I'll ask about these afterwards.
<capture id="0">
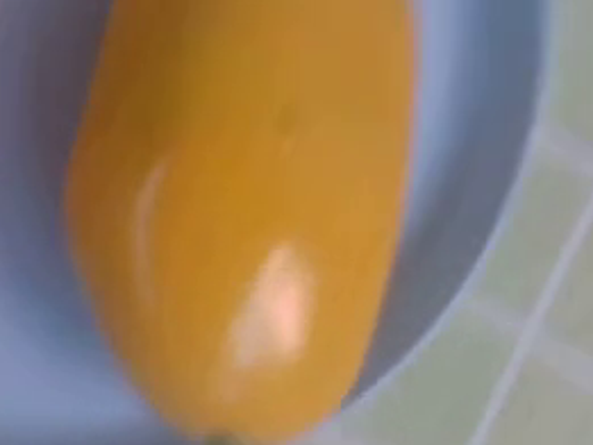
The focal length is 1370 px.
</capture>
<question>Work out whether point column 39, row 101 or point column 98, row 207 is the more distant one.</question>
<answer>Point column 39, row 101</answer>
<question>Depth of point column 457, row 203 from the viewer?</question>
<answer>About 12.3 in</answer>
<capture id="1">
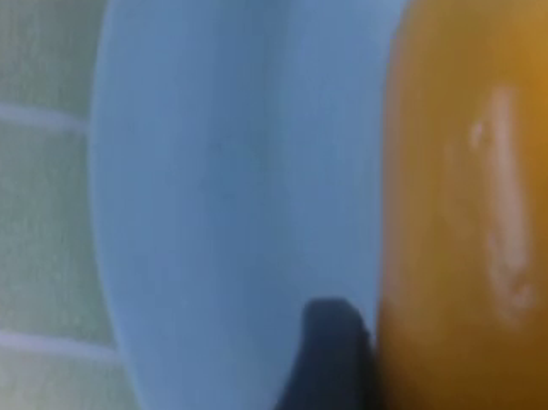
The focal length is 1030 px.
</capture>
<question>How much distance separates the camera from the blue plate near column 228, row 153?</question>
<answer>About 6.8 in</answer>
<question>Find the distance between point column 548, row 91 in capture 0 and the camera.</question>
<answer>About 13.0 in</answer>
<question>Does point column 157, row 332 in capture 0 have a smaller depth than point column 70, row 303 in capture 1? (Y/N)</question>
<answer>N</answer>
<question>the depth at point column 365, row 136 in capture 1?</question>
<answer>About 6.9 in</answer>
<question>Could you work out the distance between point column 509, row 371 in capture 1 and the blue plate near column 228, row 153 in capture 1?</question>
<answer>About 3.6 in</answer>
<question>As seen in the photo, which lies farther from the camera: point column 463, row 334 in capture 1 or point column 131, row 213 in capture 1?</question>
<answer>Point column 131, row 213 in capture 1</answer>
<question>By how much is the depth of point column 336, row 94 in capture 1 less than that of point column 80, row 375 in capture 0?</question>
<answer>5.0 in</answer>
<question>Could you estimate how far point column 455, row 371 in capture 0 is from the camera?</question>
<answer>About 12.5 in</answer>
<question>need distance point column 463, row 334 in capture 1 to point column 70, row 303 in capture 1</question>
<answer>About 4.2 in</answer>
